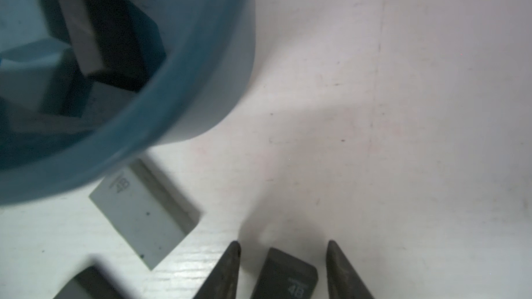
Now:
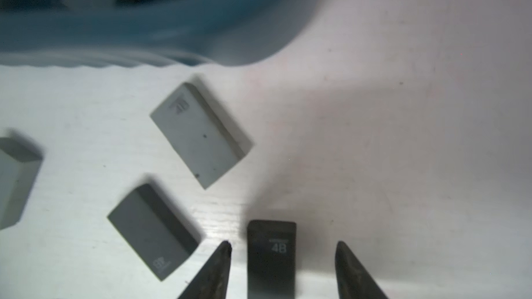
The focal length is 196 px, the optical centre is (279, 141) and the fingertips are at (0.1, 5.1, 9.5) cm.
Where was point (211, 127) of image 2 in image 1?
[154, 203]
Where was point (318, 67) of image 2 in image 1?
[262, 131]
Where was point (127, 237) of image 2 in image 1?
out of view
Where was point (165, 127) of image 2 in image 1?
[106, 208]
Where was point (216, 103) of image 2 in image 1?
[162, 174]
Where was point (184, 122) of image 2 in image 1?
[125, 201]
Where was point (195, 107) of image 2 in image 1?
[137, 184]
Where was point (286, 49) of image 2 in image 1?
[229, 117]
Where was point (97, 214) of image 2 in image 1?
out of view
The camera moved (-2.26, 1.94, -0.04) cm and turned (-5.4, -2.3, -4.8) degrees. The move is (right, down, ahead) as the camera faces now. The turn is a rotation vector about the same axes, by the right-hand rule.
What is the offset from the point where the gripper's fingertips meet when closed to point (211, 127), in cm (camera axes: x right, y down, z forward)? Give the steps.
Match in image 1: (154, 203)
Lens distortion: small
Without the rotation = (154, 203) rotated by (5.4, 2.3, 4.8) degrees = (164, 172)
Shift in x = 164 - 211 = -47 px
Pixels from centre = 164 - 279 = -115 px
Depth = (focal length × move right - pixels from centre × move ahead) / shift = (196 × (-2.26) - (-115) × (-0.04)) / (-47) = (-442.96 - 4.6) / (-47) = -447.56 / (-47) = 9.5 cm
Right of the camera = (x - centre x) × depth / focal length = (211 - 279) × 9.5 / 196 = -3.3 cm
Down from the camera = (y - centre y) × depth / focal length = (127 - 141) × 9.5 / 196 = -0.7 cm
From the fingertips = (right, down, depth) - fingertips = (-3.3, -0.7, 9.5) - (0.1, 5.1, 9.5) = (-3.4, -5.8, 0.0) cm
Between the fingers? no
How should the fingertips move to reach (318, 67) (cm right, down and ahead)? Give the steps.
Match in image 1: (262, 131)
Lens distortion: small
Without the rotation = (262, 131) rotated by (5.4, 2.3, 4.8) degrees = (271, 111)
Shift in x = 271 - 318 = -47 px
Pixels from centre = 271 - 279 = -8 px
Depth = (focal length × move right - pixels from centre × move ahead) / shift = (196 × (-2.26) - (-8) × (-0.04)) / (-47) = (-442.96 - 0.32) / (-47) = -443.28 / (-47) = 9.4 cm
Right of the camera ≈ 1.9 cm
Down from the camera ≈ -3.3 cm
From the fingertips = (right, down, depth) - fingertips = (1.9, -3.3, 9.4) - (0.1, 5.1, 9.5) = (1.8, -8.4, -0.1) cm
Between the fingers? no
